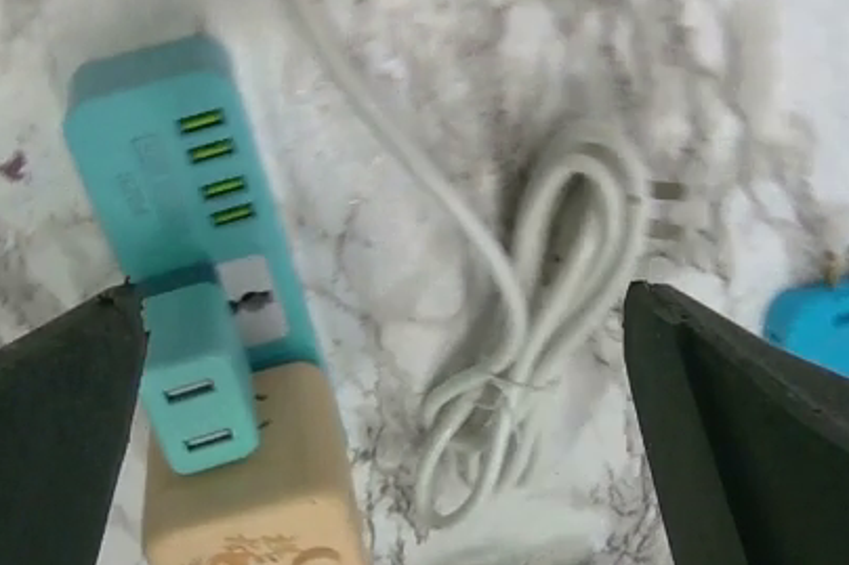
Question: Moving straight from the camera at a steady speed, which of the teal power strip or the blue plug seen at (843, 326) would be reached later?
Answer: The blue plug

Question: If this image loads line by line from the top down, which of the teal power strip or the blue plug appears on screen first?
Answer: The teal power strip

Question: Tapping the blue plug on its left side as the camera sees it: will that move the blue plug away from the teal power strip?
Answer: Yes

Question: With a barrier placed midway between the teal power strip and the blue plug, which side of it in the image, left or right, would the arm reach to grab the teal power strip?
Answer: Left

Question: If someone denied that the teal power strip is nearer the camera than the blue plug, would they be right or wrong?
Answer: Wrong

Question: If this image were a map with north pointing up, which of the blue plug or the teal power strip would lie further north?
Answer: The teal power strip

